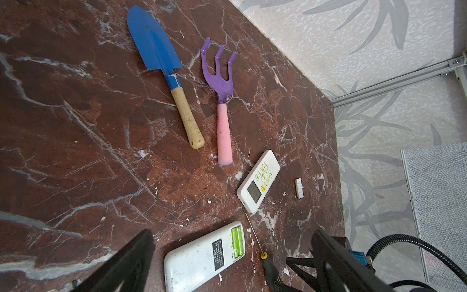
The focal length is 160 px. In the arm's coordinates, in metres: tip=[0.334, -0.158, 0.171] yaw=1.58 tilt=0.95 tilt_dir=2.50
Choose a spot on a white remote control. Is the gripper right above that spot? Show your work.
White remote control: at (253, 189)
Spot straight below the gripper: (149, 211)
Gap right in the picture ≈ 0.178 m
Gap up in the picture ≈ 0.025 m
Picture right, in the arm's axes = (cos(yaw), sin(yaw)) = (cos(1.58), sin(1.58)) = (-0.009, 1.000)
Picture up, in the arm's axes = (-sin(yaw), cos(yaw)) = (-1.000, -0.009)
Move = gap right * picture right + gap up * picture up = 0.178 * (-0.009, 1.000) + 0.025 * (-1.000, -0.009) = (-0.027, 0.178) m
Target = tip + move = (0.334, -0.158) + (-0.027, 0.178) = (0.307, 0.020) m
Length of the move = sqrt((-0.027)^2 + 0.178^2) = 0.180 m
Lined up (within 0.02 m)? 0.180 >= 0.02, so no
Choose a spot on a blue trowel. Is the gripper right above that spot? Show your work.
Blue trowel: at (151, 40)
Spot straight below the gripper: (149, 211)
Gap right in the picture ≈ -0.026 m
Gap up in the picture ≈ 0.223 m
Picture right, in the arm's axes = (cos(yaw), sin(yaw)) = (cos(1.58), sin(1.58)) = (-0.009, 1.000)
Picture up, in the arm's axes = (-sin(yaw), cos(yaw)) = (-1.000, -0.009)
Move = gap right * picture right + gap up * picture up = -0.026 * (-0.009, 1.000) + 0.223 * (-1.000, -0.009) = (-0.223, -0.028) m
Target = tip + move = (0.334, -0.158) + (-0.223, -0.028) = (0.111, -0.186) m
Length of the move = sqrt((-0.223)^2 + (-0.028)^2) = 0.225 m
Lined up (within 0.02 m)? 0.225 >= 0.02, so no
